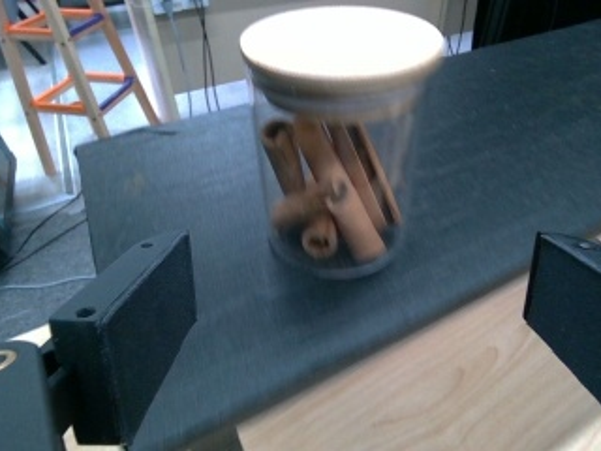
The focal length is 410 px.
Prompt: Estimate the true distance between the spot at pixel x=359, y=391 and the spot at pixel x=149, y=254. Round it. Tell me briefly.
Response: ~0.32 m

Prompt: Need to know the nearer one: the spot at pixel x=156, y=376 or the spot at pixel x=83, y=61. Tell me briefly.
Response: I'd say the spot at pixel x=156, y=376.

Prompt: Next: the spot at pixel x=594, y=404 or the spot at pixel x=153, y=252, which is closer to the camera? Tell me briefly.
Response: The spot at pixel x=153, y=252 is nearer the lens.

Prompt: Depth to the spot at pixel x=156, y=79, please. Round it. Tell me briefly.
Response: It's about 1.61 m away.

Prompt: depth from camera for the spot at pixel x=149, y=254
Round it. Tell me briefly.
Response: Roughly 0.09 m from the viewpoint.

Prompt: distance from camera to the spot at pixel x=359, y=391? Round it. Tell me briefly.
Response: It's 0.36 m away.

